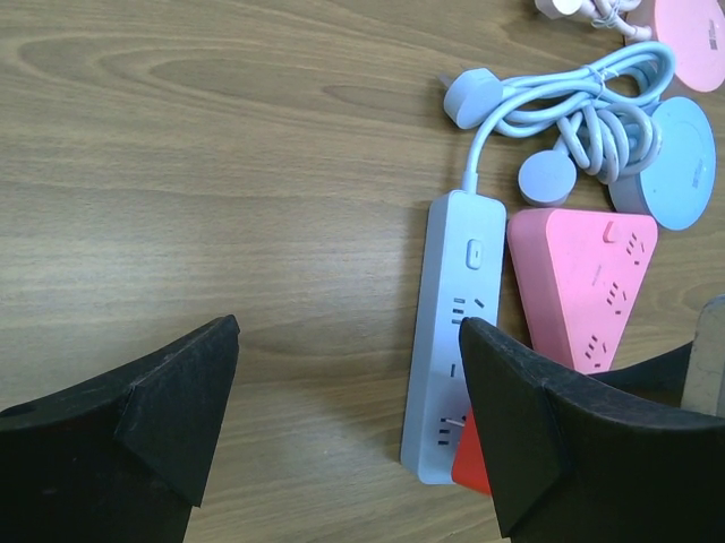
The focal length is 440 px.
(1) To stack the white power strip at (467, 223) on top of the pink power strip at (580, 260), which way across the picture must the white power strip at (467, 223) be moved, right or left? Return JSON.
Solution: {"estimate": "right"}
(2) If a text caption were centered exactly between the white power strip at (467, 223) and the pink power strip at (580, 260), on which side of the caption would the white power strip at (467, 223) be: right or left? Return JSON.
Solution: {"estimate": "left"}
